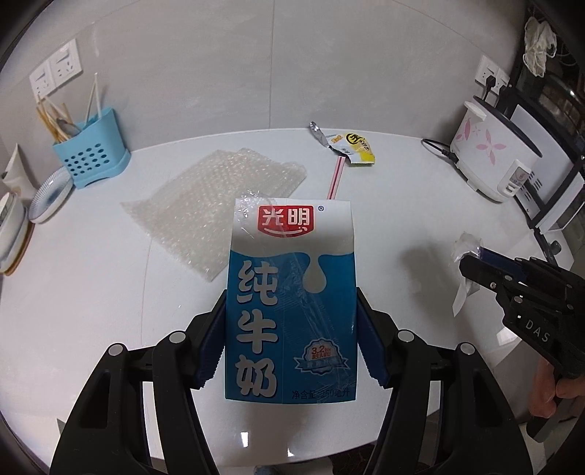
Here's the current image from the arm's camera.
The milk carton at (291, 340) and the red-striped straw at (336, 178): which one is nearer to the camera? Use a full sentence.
From the camera's viewpoint, the closer of the milk carton at (291, 340) and the red-striped straw at (336, 178) is the milk carton.
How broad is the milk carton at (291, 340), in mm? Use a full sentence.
The true width of the milk carton at (291, 340) is 61mm.
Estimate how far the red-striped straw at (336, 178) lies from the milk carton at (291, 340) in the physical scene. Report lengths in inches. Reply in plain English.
Straight-line distance, the milk carton at (291, 340) to the red-striped straw at (336, 178): 12.5in.
